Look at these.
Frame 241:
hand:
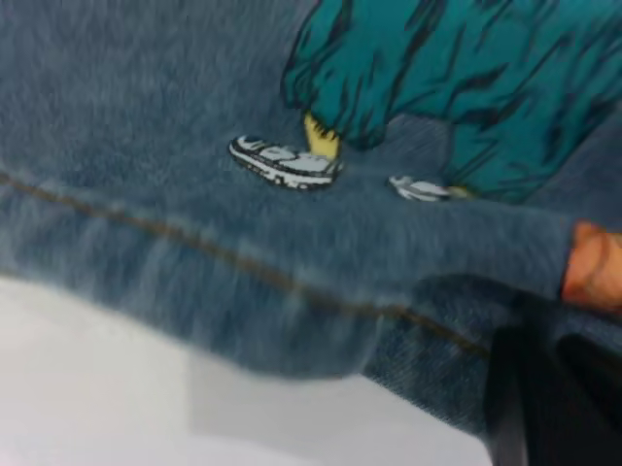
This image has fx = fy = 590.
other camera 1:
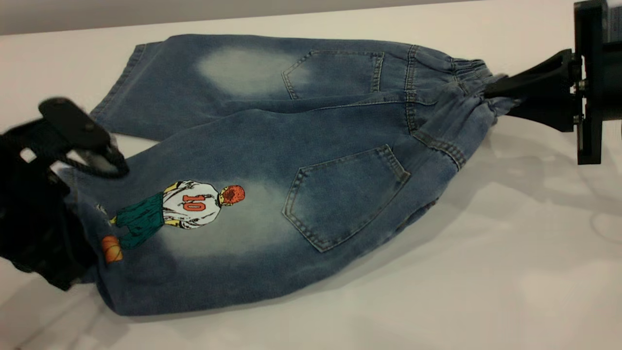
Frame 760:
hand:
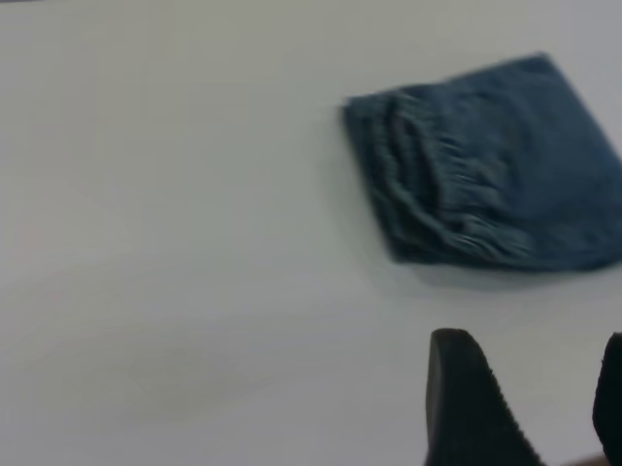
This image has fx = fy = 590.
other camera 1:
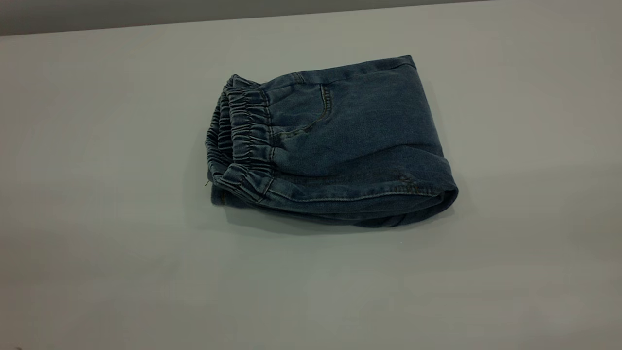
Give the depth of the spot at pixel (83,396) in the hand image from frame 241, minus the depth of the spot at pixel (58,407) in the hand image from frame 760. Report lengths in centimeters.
-24.3
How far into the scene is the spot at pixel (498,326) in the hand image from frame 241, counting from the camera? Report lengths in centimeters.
12.2
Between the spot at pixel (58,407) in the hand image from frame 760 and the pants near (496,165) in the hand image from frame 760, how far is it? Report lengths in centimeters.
39.0
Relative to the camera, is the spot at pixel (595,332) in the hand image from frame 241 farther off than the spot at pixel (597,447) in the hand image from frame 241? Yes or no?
yes
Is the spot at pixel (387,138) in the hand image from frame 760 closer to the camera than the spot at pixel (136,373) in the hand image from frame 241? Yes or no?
no
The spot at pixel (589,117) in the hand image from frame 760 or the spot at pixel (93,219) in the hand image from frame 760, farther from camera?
spot at pixel (589,117) in the hand image from frame 760
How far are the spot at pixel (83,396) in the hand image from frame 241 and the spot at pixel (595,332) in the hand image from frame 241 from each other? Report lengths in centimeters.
12.3
